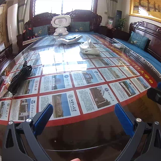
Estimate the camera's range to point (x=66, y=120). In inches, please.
roughly 5.7 in

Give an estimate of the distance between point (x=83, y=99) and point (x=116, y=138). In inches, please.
roughly 5.0 in

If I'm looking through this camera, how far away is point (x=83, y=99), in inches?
roughly 7.4 in

